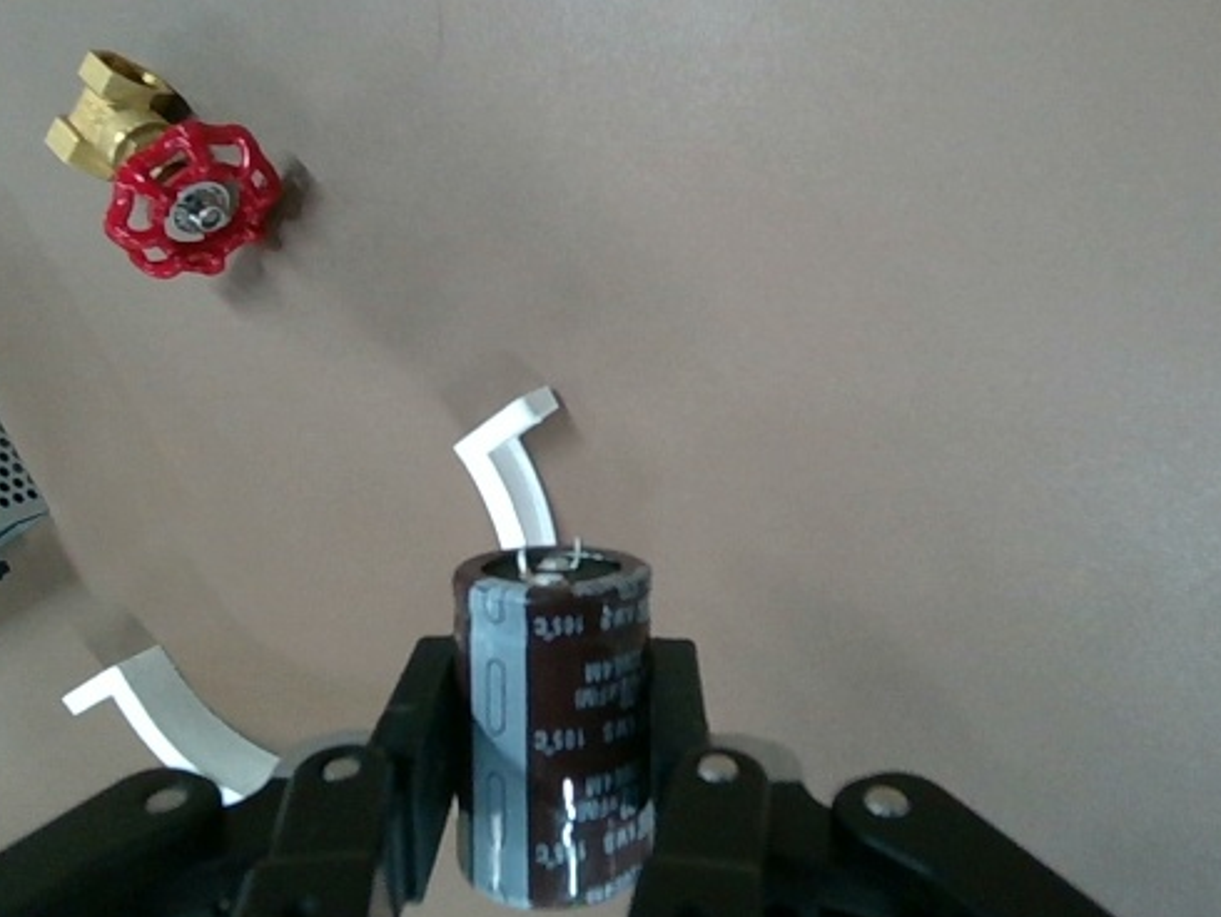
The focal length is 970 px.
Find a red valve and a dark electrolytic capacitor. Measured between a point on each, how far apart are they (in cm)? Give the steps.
Red valve: at (198, 190), depth ~ 27.6 cm
Dark electrolytic capacitor: at (551, 619), depth ~ 13.2 cm
Gap across the image ~ 13.9 cm
Depth gap = 27.6 - 13.2 = 14.4 cm
Straight-line distance = sqrt(gap across the image**2 + depth gap**2) = sqrt(13.9**2 + 14.4**2) = 20.0 cm
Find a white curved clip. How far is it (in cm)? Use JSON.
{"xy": [497, 462], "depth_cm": 27.5}
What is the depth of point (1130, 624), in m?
0.260
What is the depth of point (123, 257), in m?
0.325
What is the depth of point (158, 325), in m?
0.324
